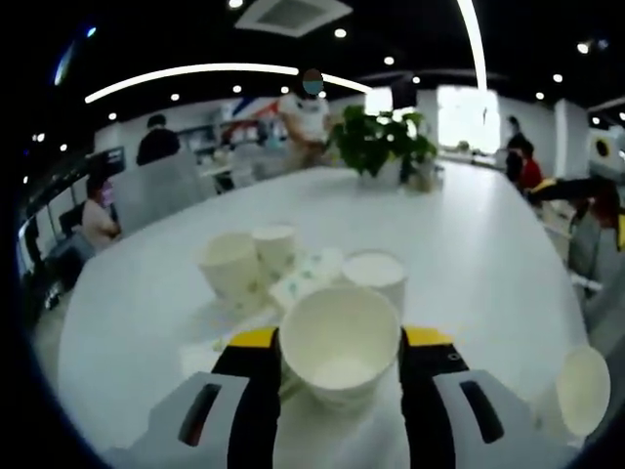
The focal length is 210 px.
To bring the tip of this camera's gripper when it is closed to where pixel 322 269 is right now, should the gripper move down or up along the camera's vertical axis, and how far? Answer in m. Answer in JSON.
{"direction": "up", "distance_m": 0.023}

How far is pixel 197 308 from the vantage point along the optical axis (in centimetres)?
23.3

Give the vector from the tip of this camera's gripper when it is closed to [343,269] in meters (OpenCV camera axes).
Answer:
(0.011, -0.028, 0.039)

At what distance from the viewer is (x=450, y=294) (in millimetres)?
233

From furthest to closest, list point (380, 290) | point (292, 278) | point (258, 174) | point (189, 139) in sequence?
point (189, 139)
point (258, 174)
point (292, 278)
point (380, 290)

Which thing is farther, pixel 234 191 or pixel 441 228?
pixel 234 191

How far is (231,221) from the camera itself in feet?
1.73

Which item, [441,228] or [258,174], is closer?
[441,228]

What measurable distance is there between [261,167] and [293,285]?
2.68 metres

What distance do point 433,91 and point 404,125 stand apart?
17.142ft

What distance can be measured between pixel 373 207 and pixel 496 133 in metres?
5.18

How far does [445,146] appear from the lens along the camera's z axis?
167.93 inches

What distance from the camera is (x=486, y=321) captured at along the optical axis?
181mm

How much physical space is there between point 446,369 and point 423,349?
18 millimetres

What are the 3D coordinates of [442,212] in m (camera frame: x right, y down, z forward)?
(0.284, -0.072, 0.483)

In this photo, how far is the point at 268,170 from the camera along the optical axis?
2.58 meters

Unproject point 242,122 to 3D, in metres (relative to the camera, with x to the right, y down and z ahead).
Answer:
(-2.254, -2.940, 4.266)

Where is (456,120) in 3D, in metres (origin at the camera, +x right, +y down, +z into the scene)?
(3.007, -2.907, 3.803)

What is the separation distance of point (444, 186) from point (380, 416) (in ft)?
2.74

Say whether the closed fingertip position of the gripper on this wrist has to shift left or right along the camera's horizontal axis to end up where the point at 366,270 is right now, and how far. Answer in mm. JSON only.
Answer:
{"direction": "right", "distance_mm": 29}

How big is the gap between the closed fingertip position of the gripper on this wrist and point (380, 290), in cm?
4.1

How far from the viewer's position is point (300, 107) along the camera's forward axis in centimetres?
128.4

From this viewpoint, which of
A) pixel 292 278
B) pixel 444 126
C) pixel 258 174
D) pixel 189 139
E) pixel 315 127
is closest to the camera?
pixel 292 278

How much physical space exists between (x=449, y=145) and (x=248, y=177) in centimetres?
461.4

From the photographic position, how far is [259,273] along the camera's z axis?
8.56 inches

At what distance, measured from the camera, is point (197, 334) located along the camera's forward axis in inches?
7.61

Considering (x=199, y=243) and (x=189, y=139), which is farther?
(x=189, y=139)
